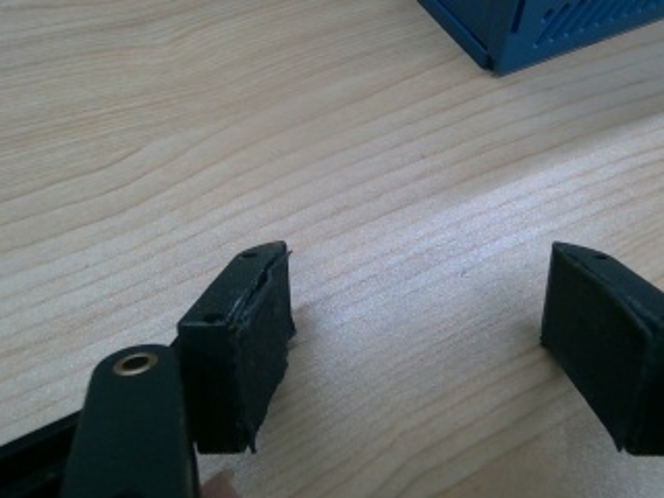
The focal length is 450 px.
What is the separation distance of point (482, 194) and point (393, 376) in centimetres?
5.8

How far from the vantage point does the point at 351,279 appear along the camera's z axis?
11.4 centimetres

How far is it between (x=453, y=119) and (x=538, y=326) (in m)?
0.071

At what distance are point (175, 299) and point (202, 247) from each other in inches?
0.61

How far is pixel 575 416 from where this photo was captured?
9.3 cm

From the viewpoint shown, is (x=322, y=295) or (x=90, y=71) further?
(x=90, y=71)

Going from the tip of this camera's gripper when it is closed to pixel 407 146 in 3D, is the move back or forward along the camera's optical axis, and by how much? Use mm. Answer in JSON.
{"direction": "forward", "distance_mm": 23}

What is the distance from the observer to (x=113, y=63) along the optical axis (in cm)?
16.6

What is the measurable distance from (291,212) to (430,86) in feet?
0.217

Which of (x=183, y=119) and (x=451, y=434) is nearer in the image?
(x=451, y=434)

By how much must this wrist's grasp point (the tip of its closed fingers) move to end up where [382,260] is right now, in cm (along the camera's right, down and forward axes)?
(-0.7, -0.5, 0.4)

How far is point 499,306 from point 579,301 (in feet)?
0.110

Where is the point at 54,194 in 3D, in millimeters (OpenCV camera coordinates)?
(-79, -16, 136)

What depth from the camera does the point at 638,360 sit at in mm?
59

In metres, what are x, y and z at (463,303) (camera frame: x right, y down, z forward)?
(0.032, 0.013, 0.108)

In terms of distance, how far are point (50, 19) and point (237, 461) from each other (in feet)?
0.591

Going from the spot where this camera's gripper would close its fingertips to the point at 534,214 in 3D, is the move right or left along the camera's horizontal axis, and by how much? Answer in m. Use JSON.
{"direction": "right", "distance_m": 0.036}

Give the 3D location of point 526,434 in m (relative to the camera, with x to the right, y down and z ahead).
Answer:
(0.041, 0.040, 0.092)

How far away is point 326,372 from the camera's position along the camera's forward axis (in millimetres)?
103

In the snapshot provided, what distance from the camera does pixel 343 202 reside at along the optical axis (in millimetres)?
127

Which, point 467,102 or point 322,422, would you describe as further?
point 467,102

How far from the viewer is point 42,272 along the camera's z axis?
0.404ft

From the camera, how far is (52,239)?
5.04 inches

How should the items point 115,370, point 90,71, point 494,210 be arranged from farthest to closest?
point 90,71 > point 494,210 > point 115,370

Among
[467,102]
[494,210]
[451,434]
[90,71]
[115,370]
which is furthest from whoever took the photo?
[90,71]

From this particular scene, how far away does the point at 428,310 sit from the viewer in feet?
0.355

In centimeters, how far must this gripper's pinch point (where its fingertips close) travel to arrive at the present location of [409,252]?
0.8
